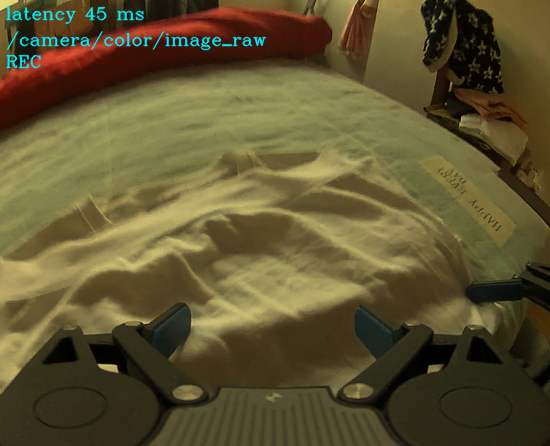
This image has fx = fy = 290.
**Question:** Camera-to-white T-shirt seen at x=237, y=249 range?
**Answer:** The distance between the camera and the white T-shirt seen at x=237, y=249 comes out to 7.8 inches.

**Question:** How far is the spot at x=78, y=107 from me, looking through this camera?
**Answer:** Judging by eye, the spot at x=78, y=107 is 17.5 inches from the camera.

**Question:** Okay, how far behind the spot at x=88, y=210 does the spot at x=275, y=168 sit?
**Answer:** The additional distance from the camera to the spot at x=275, y=168, beyond the spot at x=88, y=210, is 2.7 inches.

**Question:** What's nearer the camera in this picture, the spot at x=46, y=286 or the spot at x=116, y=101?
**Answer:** Of the spot at x=46, y=286 and the spot at x=116, y=101, the lower depth value goes to the spot at x=46, y=286.

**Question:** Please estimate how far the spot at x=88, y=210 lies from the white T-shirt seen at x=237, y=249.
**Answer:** The white T-shirt seen at x=237, y=249 lies at a distance from the spot at x=88, y=210 of about 5.5 inches.

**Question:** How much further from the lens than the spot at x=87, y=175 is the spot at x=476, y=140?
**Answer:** The distance from the camera to the spot at x=476, y=140 exceeds that to the spot at x=87, y=175 by 20.5 inches.

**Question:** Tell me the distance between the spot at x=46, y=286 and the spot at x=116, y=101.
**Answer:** A straight line from the spot at x=46, y=286 to the spot at x=116, y=101 would be 16.5 inches long.

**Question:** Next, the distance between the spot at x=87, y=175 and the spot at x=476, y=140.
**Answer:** A straight line from the spot at x=87, y=175 to the spot at x=476, y=140 would be 41.8 inches long.

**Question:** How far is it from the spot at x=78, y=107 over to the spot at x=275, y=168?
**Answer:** A straight line from the spot at x=78, y=107 to the spot at x=275, y=168 would be 18.1 inches long.

